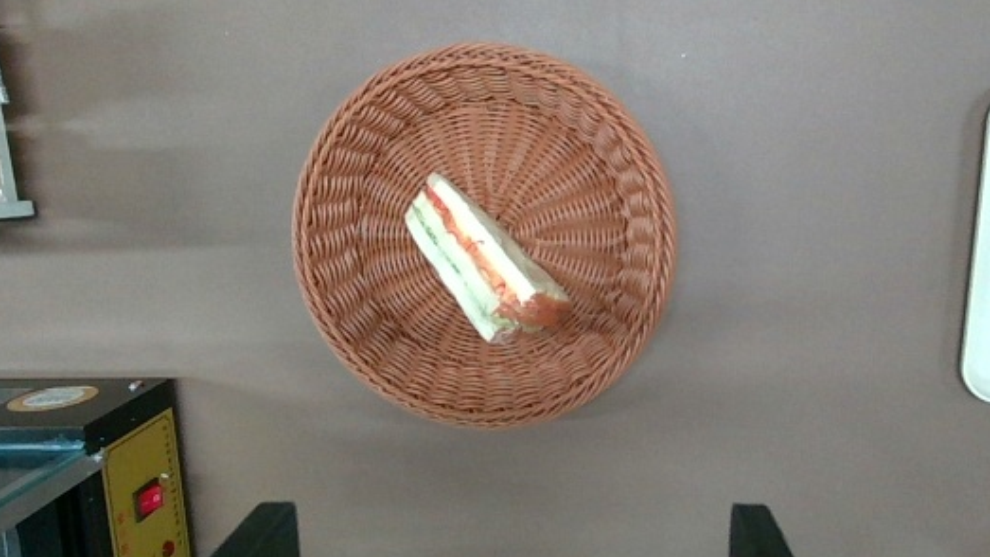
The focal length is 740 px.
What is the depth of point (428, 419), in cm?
64.2
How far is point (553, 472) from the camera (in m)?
0.647
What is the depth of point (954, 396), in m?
0.625
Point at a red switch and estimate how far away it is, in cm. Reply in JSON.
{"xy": [150, 501], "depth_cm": 59.5}
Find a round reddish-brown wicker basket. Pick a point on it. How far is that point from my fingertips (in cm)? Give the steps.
Where the fingertips would meet: pixel (520, 516), depth ≈ 16.3 cm
Round reddish-brown wicker basket: pixel (597, 167), depth ≈ 58.6 cm
Ahead = object depth - fingertip depth = 58.6 - 16.3 = 42.3 cm
Right of the fingertips ≈ 3.0 cm
Down from the fingertips ≈ -14.2 cm
Distance = √(ahead² + right² + down²) = √(42.3² + 3.0² + (-14.2)²) = 44.7 cm
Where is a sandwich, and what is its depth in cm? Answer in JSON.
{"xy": [485, 260], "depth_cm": 51.4}
